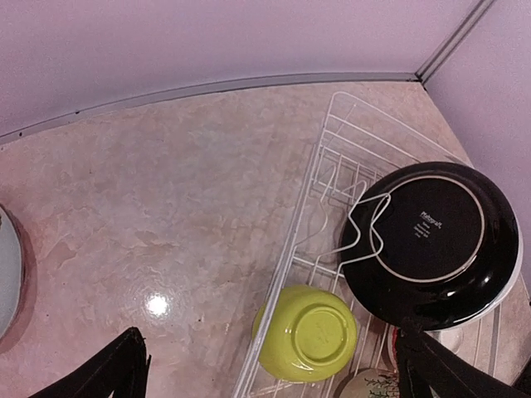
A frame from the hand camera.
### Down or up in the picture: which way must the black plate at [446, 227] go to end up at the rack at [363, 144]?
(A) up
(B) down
(A)

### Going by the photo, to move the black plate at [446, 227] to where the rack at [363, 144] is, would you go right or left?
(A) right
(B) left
(B)

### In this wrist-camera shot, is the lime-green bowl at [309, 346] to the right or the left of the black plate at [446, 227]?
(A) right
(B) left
(B)

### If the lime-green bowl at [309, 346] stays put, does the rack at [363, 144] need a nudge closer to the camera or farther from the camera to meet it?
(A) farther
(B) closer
(B)

